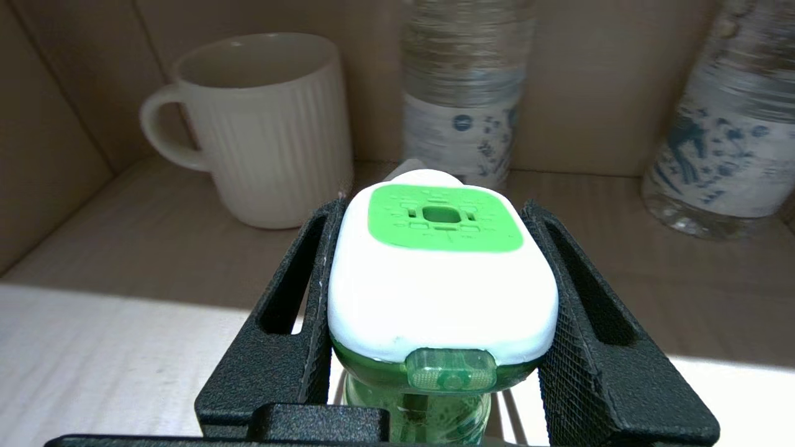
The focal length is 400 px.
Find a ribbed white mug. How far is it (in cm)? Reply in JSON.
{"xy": [258, 89], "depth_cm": 18.9}
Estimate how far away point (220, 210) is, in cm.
25.7
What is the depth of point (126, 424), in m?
0.164
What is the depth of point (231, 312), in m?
0.202
